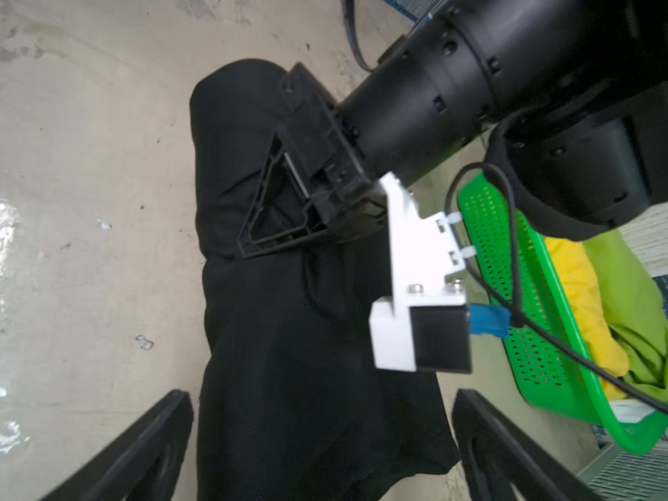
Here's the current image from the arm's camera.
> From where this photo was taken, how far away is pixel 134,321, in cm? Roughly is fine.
18 centimeters.
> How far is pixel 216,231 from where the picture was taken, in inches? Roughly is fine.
7 inches.
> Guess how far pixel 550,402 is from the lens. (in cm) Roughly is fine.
35 centimeters.
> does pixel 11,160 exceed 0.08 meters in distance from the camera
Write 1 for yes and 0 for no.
1
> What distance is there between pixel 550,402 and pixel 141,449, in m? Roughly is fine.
0.43 meters.
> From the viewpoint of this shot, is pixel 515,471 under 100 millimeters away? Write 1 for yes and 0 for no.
1
